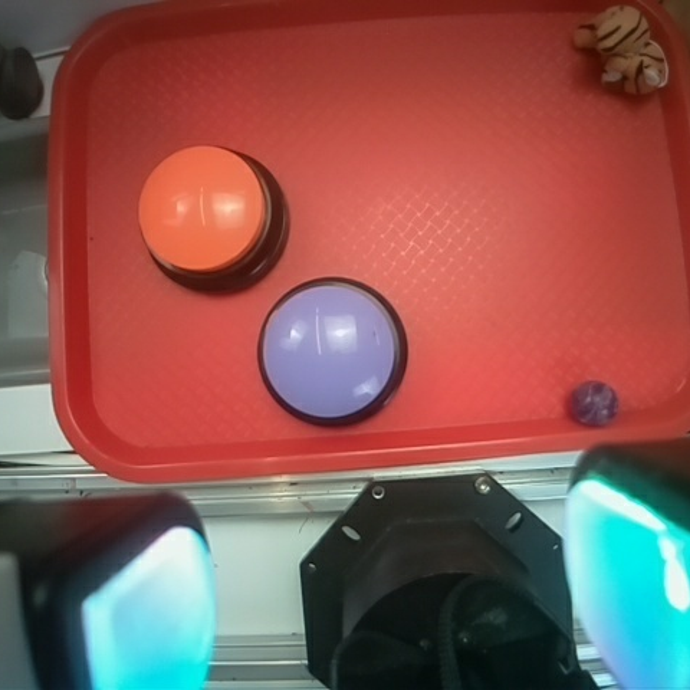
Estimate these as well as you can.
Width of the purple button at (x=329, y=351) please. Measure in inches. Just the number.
3.2
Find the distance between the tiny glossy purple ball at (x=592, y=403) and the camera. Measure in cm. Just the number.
26.7
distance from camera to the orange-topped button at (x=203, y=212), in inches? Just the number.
10.1
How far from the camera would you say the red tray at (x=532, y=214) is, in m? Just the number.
0.297
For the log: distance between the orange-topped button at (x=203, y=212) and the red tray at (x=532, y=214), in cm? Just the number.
19.7
